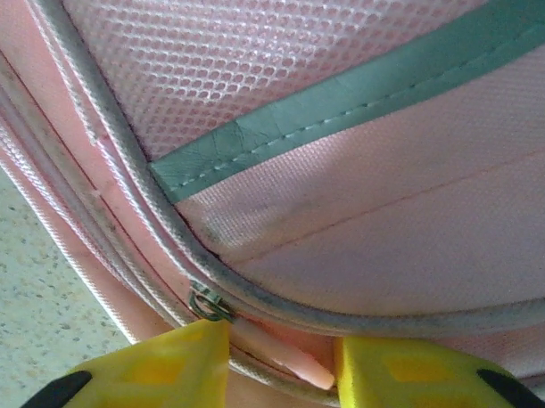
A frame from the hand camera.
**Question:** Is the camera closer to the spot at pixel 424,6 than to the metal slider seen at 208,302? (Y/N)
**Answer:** Y.

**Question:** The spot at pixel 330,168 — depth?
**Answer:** 7.5 cm.

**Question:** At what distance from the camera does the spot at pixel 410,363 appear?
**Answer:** 6.9 cm.

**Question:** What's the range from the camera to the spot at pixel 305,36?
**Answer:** 6.6 cm.

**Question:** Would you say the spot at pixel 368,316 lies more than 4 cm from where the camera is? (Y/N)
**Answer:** Y.

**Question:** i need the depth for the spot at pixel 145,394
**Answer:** 5.8 cm.

